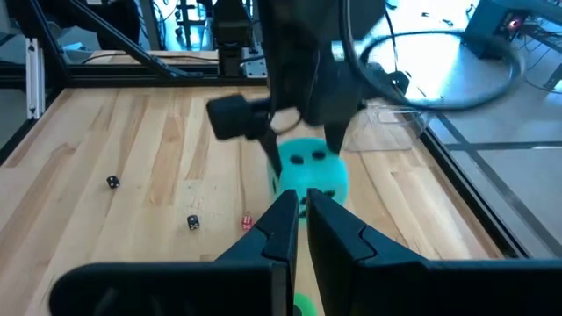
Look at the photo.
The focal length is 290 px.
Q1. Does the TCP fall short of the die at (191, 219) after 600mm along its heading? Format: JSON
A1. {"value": false}

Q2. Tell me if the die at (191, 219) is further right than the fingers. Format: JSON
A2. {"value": false}

